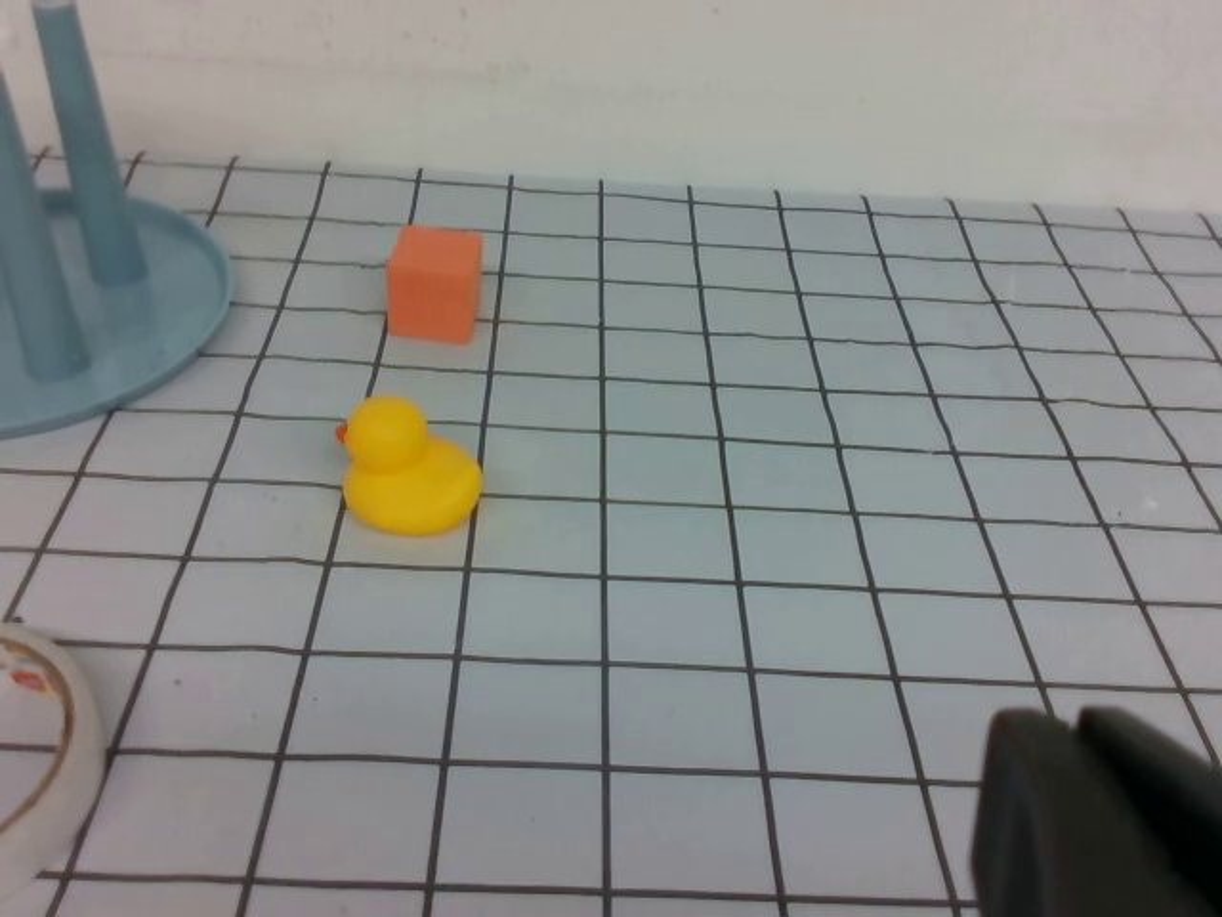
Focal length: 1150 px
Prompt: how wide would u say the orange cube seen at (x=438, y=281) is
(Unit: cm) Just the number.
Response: 4.0

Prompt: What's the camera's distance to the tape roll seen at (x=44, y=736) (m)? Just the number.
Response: 0.337

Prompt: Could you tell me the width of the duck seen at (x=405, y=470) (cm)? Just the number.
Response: 4.6

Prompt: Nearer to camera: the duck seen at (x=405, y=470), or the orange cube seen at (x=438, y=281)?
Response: duck

